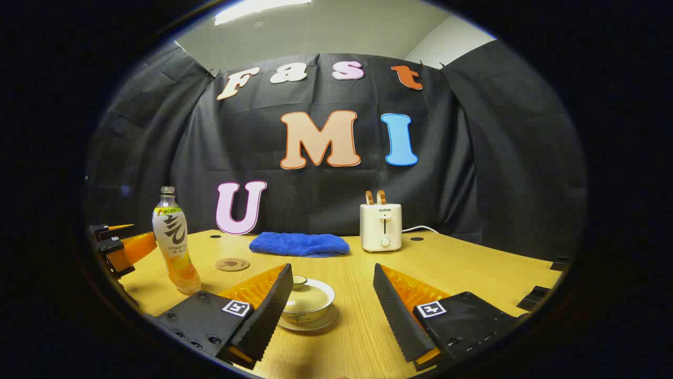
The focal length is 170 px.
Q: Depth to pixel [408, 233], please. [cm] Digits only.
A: 75.2
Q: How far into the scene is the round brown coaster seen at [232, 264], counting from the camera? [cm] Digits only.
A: 33.1
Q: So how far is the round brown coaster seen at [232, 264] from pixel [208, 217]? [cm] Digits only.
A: 68.1
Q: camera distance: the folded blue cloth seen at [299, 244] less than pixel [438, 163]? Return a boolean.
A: True
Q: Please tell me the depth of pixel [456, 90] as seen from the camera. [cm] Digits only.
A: 68.6
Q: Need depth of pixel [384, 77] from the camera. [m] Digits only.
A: 0.803
